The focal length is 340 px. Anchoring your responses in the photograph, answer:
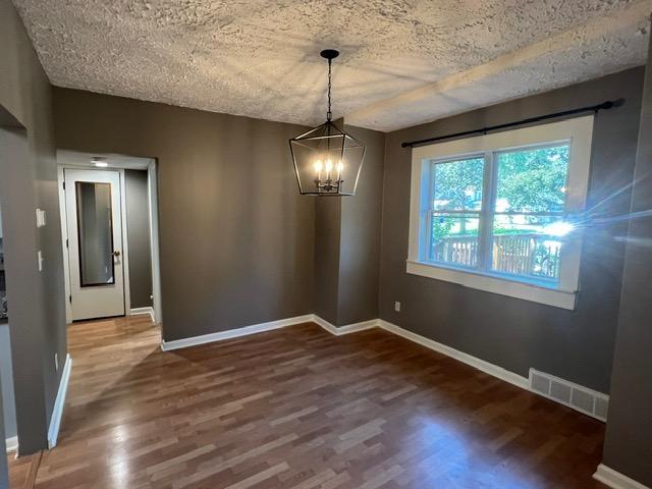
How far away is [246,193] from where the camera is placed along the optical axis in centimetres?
402

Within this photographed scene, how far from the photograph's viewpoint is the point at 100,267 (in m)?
4.66

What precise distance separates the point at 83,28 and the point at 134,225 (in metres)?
3.21

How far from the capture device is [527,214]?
9.85 ft

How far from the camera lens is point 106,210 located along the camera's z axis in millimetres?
4625

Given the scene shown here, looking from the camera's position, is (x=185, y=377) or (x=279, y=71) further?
(x=185, y=377)

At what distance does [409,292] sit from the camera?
4113 millimetres

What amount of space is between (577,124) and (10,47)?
364 cm

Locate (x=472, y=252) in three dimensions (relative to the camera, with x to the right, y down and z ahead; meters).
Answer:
(1.52, 0.08, 3.52)

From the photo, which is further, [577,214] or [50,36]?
[577,214]

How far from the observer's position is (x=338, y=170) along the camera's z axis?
96.8 inches

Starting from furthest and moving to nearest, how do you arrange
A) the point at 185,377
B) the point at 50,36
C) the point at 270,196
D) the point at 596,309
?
the point at 270,196 > the point at 185,377 > the point at 596,309 > the point at 50,36

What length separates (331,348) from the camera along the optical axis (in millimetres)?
3805

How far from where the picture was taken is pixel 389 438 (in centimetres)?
233

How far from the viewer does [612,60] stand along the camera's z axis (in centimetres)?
223

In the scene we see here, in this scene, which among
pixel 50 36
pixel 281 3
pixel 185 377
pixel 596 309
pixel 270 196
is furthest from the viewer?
pixel 270 196

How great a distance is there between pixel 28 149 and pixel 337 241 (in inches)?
115

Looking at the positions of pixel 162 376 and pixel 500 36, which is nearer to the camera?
pixel 500 36

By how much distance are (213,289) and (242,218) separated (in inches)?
35.4

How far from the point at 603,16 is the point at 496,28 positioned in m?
0.53

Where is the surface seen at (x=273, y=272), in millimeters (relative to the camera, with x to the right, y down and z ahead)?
(-670, 358, 4316)

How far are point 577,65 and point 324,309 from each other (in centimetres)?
345

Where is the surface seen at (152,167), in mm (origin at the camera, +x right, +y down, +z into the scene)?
(-1966, -871, 3826)
